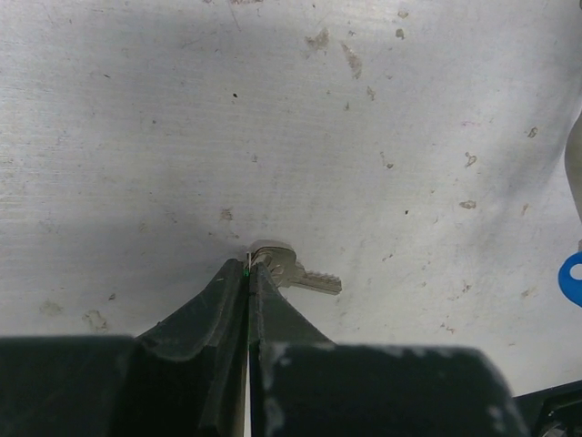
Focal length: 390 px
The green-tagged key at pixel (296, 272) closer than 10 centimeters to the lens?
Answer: no
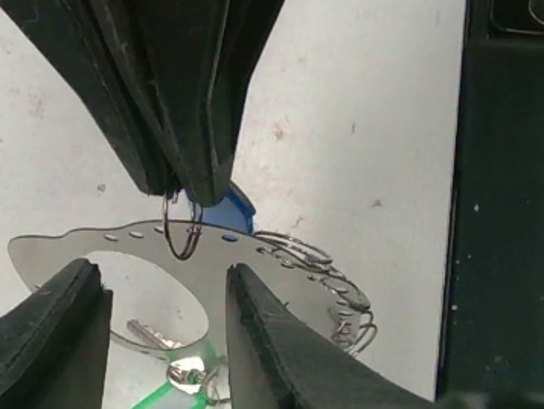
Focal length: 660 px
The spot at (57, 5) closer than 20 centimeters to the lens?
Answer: yes
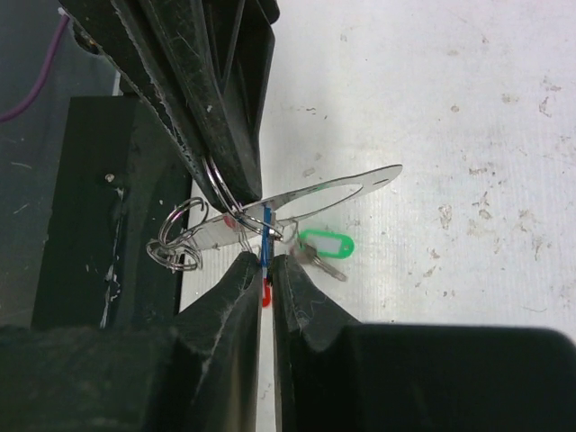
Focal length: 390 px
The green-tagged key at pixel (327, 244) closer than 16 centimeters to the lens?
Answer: no
